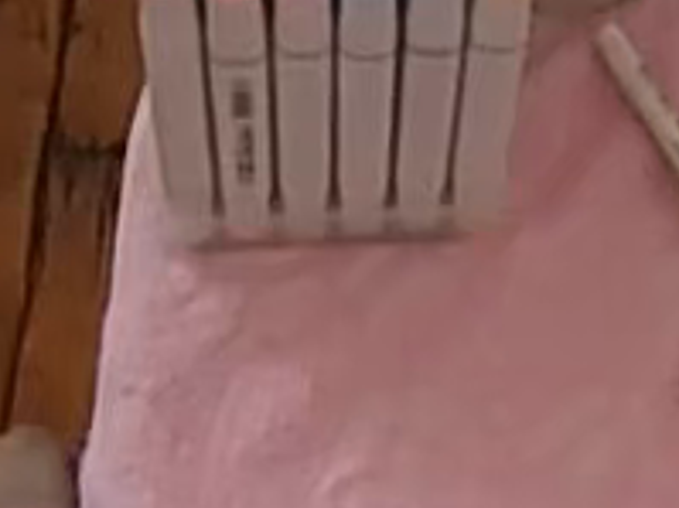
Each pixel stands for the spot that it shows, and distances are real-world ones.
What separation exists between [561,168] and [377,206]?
0.209 ft

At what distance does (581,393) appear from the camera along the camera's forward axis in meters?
0.614

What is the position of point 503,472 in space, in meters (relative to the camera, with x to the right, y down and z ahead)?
(0.049, 0.065, 0.604)

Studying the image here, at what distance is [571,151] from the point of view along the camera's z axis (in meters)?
0.651

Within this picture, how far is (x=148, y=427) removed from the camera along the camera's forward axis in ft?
2.023

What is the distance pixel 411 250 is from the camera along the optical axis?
2.115 feet

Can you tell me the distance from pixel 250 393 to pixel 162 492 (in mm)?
40

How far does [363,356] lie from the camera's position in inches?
24.63

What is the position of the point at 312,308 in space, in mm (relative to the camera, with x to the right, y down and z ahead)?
(-8, 17, 634)

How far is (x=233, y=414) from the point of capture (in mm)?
618

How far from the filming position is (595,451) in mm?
607

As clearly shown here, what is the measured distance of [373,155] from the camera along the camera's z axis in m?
0.617

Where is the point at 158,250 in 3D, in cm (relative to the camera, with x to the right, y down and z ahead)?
(-5.7, -0.1, 64.8)

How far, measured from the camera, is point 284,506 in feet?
1.997

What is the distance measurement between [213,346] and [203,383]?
0.042 feet
